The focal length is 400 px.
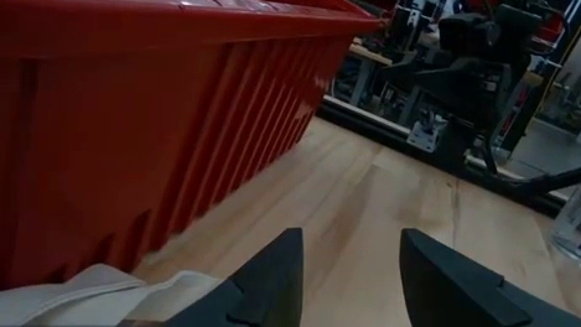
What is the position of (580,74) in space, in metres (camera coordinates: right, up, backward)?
(3.658, 1.121, -4.818)

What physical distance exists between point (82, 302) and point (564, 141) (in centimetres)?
603.3

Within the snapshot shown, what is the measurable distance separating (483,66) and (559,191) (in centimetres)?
34.4

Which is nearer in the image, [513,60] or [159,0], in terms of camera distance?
[159,0]

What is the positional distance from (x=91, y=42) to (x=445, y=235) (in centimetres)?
46.3

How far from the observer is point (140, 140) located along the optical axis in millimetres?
211

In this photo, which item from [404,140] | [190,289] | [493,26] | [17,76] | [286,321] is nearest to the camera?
[286,321]

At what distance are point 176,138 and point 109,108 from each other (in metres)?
0.068

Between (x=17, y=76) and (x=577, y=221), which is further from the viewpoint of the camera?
(x=577, y=221)

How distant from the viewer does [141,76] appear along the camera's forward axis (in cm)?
18.2

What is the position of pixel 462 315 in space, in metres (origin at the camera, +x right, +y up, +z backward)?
(0.030, -0.027, -0.067)

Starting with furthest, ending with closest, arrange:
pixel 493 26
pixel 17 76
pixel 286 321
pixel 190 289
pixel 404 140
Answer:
pixel 404 140 → pixel 493 26 → pixel 190 289 → pixel 17 76 → pixel 286 321

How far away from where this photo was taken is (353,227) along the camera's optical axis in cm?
44.5

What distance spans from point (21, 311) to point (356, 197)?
0.394m

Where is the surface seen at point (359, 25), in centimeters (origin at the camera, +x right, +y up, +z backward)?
(7.9, 15.6, -45.6)

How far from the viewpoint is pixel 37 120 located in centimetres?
14.7

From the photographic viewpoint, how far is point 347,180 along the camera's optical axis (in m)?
0.555

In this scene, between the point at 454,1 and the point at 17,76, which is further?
the point at 454,1

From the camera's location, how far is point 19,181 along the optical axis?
6.11 inches

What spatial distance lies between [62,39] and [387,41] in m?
2.993

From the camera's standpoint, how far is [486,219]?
569mm

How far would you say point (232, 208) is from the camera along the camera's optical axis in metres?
0.409

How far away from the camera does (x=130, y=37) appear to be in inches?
5.47
